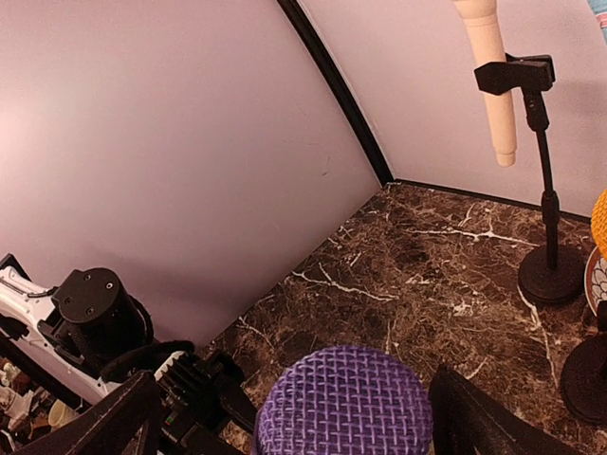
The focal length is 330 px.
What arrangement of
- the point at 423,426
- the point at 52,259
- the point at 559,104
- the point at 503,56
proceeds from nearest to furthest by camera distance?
the point at 423,426 < the point at 503,56 < the point at 559,104 < the point at 52,259

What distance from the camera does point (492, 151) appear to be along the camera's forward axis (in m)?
0.517

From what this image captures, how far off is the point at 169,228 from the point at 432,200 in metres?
0.570

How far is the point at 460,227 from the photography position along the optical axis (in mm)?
561

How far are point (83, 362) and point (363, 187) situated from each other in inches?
30.17

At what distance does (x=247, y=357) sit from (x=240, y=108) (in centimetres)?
51.9

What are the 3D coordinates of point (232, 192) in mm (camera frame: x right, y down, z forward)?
(-136, -78, 702)

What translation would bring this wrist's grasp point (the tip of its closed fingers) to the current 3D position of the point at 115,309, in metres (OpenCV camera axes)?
(-0.134, 0.008, 0.118)

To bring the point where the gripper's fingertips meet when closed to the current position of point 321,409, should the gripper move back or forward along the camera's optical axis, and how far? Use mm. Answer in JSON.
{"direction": "back", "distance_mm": 28}

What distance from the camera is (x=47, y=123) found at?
489 millimetres

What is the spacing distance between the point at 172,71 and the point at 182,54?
0.143 ft

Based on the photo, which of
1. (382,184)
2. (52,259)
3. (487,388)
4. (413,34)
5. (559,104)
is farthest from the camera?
(382,184)

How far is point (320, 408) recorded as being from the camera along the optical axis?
6.6 cm

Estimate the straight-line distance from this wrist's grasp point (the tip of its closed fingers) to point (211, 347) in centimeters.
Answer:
65.0

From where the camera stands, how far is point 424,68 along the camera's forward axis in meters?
0.519

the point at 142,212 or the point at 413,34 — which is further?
the point at 142,212

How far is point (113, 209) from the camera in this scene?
0.591 meters

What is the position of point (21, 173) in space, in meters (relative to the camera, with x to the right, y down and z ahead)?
(-0.546, -0.109, 0.483)

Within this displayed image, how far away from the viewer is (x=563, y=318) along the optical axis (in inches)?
12.41

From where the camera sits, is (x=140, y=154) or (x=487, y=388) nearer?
(x=487, y=388)

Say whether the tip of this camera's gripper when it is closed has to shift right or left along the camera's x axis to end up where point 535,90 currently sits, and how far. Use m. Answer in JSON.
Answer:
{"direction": "right", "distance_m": 0.231}

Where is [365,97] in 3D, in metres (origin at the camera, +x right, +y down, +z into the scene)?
(0.169, -0.313, 0.721)

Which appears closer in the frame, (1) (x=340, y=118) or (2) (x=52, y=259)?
(2) (x=52, y=259)

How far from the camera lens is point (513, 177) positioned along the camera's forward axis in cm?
51.2

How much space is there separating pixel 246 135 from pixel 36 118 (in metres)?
0.456

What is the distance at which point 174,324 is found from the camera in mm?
702

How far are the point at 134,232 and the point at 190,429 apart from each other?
1.683 ft
